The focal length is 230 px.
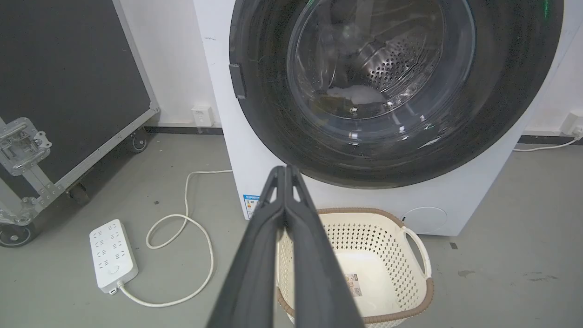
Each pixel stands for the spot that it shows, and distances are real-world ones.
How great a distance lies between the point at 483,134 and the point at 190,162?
1.01 meters

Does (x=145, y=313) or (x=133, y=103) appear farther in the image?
(x=133, y=103)

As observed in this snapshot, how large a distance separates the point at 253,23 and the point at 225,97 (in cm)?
15.6

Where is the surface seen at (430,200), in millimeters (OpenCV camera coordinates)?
(338, 91, 560)

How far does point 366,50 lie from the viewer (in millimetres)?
407

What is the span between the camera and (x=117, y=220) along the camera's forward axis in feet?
2.42

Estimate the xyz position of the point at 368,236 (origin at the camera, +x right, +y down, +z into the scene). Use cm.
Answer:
(20.0, 18.9, 60.0)

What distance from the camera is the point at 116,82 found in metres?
0.88

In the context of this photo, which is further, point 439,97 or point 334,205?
point 334,205

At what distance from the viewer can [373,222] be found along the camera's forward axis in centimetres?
57.5

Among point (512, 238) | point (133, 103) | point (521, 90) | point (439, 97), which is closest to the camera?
point (521, 90)

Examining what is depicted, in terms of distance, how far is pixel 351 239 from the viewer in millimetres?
614

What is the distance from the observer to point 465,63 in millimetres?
360

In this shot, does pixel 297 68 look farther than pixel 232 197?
No

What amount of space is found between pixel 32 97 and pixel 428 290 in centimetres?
108.0

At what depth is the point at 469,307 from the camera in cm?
51.8

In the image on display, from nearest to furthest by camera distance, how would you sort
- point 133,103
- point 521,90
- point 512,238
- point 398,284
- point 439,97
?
point 521,90 → point 439,97 → point 398,284 → point 512,238 → point 133,103

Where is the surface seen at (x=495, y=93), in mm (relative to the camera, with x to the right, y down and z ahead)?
(320, -111, 348)

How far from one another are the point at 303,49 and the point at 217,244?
57.9 centimetres

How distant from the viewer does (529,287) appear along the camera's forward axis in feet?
1.76

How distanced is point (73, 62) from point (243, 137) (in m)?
0.69

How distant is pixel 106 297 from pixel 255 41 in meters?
0.73

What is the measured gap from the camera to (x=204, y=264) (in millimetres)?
633
